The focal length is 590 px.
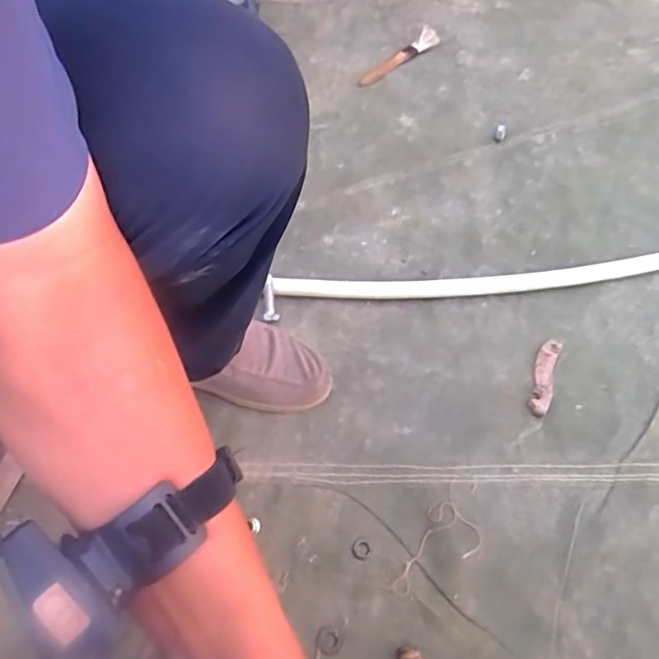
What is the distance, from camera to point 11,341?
26.3 cm

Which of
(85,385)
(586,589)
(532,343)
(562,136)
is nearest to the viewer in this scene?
(85,385)

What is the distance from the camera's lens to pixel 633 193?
2.626 feet

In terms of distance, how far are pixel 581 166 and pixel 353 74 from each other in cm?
38.4

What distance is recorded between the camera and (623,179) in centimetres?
80.7

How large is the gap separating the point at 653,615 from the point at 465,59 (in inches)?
31.68

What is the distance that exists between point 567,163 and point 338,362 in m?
0.442

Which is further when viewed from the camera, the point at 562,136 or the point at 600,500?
the point at 562,136

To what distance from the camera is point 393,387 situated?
686mm

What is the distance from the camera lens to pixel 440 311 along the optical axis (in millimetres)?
729

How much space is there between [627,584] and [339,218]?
0.540m

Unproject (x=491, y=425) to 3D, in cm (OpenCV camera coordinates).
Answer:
(17.9, 10.6, 65.3)

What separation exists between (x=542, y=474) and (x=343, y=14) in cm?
84.2

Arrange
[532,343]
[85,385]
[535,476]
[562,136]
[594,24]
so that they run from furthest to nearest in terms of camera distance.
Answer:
[594,24]
[562,136]
[532,343]
[535,476]
[85,385]

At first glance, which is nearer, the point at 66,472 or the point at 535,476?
the point at 66,472

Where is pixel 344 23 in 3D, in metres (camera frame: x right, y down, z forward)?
(0.026, -0.531, 1.025)

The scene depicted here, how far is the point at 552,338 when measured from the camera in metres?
0.693

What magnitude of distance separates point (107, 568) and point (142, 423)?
0.070 meters

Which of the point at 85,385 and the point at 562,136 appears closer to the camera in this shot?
the point at 85,385

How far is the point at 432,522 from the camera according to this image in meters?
0.605

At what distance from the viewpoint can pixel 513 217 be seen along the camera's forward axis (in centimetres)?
78.5

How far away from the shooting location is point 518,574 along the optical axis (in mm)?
576

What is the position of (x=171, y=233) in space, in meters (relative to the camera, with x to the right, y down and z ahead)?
(-0.084, -0.051, 0.313)
